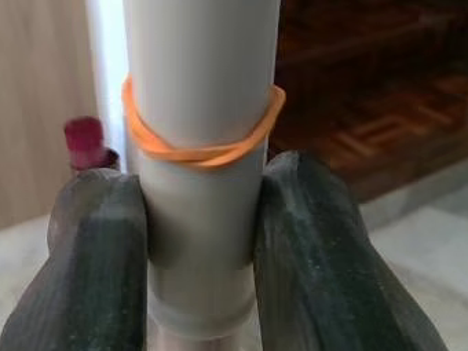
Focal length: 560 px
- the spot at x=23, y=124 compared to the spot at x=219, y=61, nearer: spot at x=219, y=61
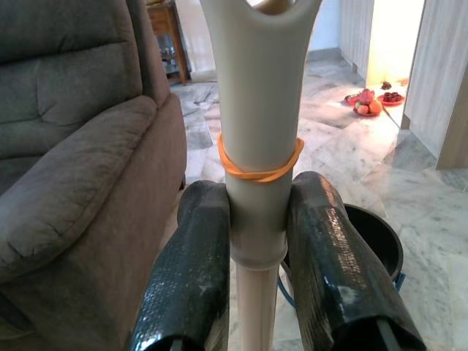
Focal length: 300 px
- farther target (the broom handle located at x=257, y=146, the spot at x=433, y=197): spot at x=433, y=197
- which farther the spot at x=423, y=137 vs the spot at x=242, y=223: spot at x=423, y=137
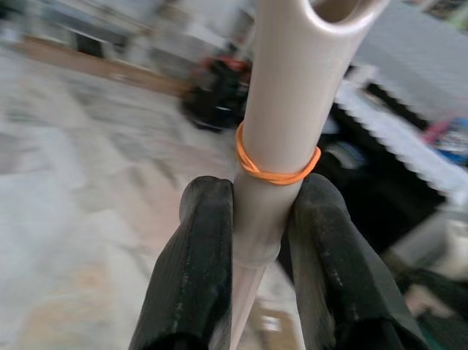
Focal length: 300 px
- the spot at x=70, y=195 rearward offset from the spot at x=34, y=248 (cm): 16.6
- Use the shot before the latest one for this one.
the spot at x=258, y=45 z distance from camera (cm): 6.1
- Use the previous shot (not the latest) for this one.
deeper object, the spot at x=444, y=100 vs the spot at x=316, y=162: spot at x=316, y=162
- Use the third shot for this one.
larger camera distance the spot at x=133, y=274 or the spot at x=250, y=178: spot at x=133, y=274
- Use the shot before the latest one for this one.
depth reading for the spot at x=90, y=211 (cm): 60.2
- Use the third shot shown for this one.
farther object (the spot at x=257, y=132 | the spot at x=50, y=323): spot at x=50, y=323
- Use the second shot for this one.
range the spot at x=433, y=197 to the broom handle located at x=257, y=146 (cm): 130.5
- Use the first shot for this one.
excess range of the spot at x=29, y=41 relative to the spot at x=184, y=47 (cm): 99.2
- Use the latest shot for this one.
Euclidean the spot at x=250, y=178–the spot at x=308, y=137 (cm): 1.9
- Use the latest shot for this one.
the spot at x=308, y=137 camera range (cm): 7.7
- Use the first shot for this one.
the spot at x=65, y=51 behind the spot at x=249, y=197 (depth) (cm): 102.6
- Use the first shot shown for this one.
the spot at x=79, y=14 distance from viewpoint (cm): 108.8
